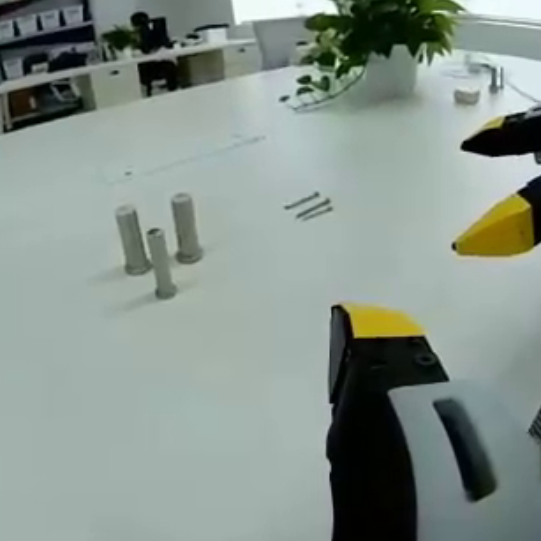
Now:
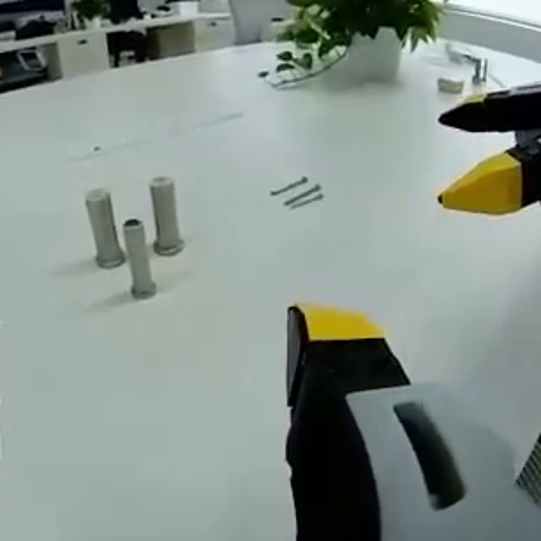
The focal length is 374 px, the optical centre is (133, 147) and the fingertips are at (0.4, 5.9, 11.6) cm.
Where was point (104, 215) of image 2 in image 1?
[132, 228]
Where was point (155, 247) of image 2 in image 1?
[178, 256]
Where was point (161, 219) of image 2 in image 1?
[182, 231]
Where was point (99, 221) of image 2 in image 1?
[127, 233]
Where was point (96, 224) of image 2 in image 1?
[124, 236]
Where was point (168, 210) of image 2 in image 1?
[188, 223]
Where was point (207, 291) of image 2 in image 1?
[222, 292]
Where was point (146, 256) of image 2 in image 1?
[167, 262]
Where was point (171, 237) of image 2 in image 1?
[192, 246]
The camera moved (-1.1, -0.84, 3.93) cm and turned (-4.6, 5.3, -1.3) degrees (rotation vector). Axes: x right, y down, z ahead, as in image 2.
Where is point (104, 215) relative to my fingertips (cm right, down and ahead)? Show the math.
Same point in image 1: (132, 228)
Lens distortion: small
Without the rotation = (132, 228) rotated by (4.6, -5.3, 1.3) degrees = (96, 197)
Parallax in y = 197 - 215 = -18 px
Pixels from centre = 197 - 147 = 50 px
Depth = (focal length * move down - pixels from centre * move ahead) / parallax = (374 * (-0.84) - 50 * 3.93) / (-18) = (-314.16 - 196.5) / (-18) = -510.66 / (-18) = 28.4 cm
Right of the camera ≈ -2.2 cm
Down from the camera ≈ 5.3 cm
From the fingertips = (right, down, depth) - fingertips = (-2.2, 5.3, 28.4) - (0.4, 5.9, 11.6) = (-2.6, -0.6, 16.8) cm
Would closing now pinch that exact spot? no
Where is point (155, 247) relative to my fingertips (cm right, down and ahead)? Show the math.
Same point in image 1: (178, 256)
Lens distortion: too large to triangulate
Depth ≈ 30.8 cm
Right of the camera ≈ 1.9 cm
Down from the camera ≈ 8.5 cm
From the fingertips = (right, down, depth) - fingertips = (1.9, 8.5, 30.8) - (0.4, 5.9, 11.6) = (1.5, 2.6, 19.2) cm
Would closing now pinch that exact spot? no
